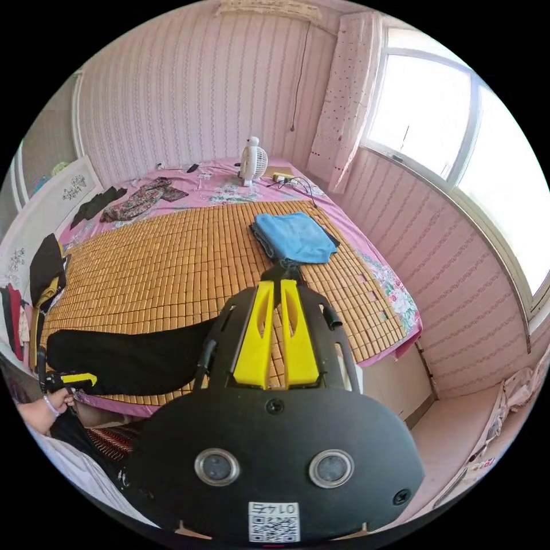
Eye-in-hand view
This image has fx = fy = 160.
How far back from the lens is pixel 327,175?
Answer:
145.3 centimetres.
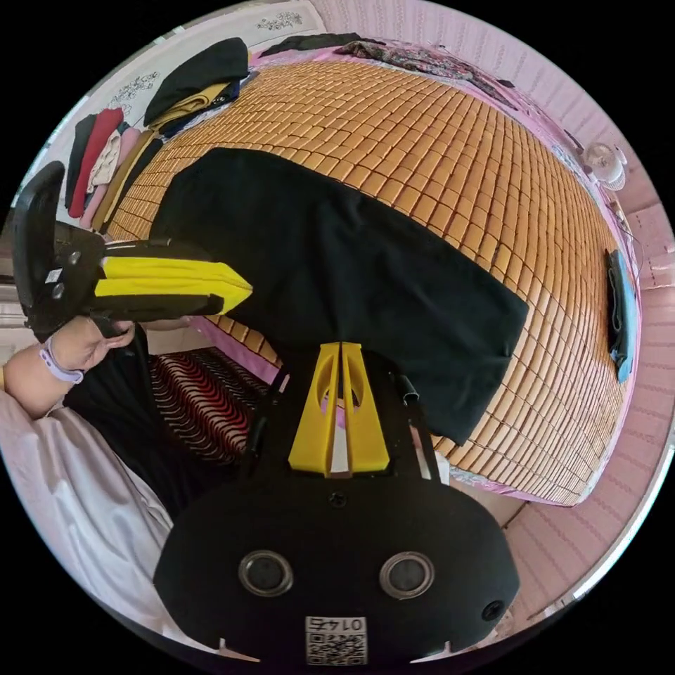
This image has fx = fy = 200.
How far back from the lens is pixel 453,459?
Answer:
19.2 centimetres.
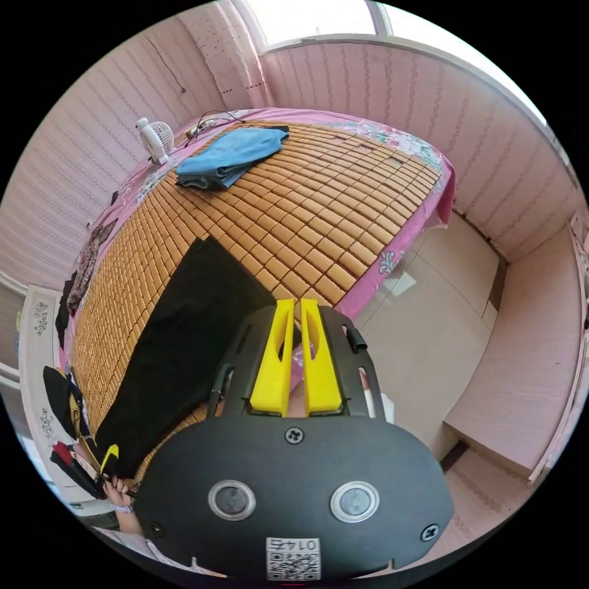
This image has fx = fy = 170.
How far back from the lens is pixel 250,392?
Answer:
6.2 centimetres.
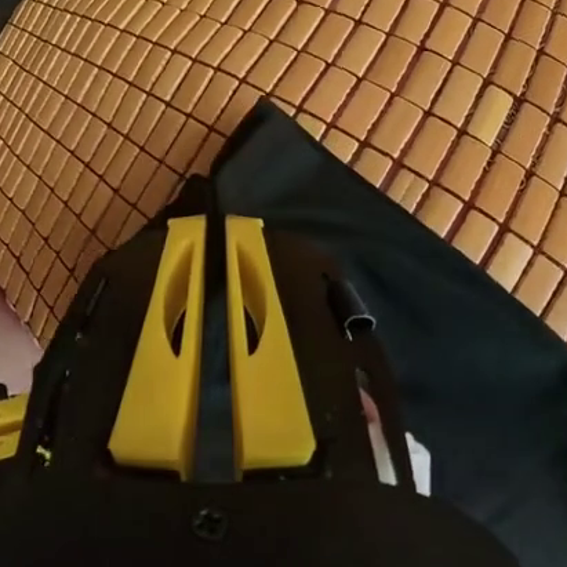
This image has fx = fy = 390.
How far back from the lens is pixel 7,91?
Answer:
31.9 centimetres.
